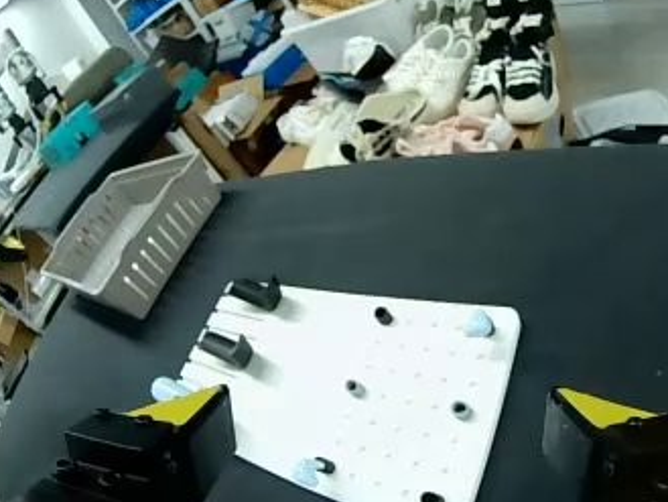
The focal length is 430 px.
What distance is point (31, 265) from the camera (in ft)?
8.967

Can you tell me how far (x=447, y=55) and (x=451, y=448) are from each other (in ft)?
3.020

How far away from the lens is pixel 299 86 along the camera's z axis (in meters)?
2.039

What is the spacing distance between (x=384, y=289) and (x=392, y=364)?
76mm

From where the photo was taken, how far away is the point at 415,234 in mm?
376

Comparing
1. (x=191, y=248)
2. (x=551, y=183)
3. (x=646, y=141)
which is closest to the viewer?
(x=551, y=183)

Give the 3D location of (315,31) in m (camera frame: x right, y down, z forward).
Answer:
(-0.070, -0.648, 1.155)

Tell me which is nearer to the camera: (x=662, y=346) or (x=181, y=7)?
(x=662, y=346)

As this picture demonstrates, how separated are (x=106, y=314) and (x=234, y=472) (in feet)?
1.283

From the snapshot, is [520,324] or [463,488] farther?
[520,324]

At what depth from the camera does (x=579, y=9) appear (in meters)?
1.986

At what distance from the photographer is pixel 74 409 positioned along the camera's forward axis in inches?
18.83

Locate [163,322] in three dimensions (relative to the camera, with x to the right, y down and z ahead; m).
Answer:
(-0.209, 0.086, 0.489)

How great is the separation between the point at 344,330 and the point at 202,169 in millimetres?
356

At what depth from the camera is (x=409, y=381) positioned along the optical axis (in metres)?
0.281

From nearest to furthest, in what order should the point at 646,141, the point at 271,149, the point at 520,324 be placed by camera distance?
1. the point at 520,324
2. the point at 646,141
3. the point at 271,149

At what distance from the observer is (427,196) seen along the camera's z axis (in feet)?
1.311

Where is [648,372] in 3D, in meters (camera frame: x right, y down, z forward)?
(0.187, 0.077, 0.201)

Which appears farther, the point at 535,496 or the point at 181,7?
the point at 181,7

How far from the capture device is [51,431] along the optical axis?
474mm

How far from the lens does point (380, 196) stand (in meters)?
0.435

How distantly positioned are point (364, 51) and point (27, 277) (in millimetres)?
3068

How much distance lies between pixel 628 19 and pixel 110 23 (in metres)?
5.161
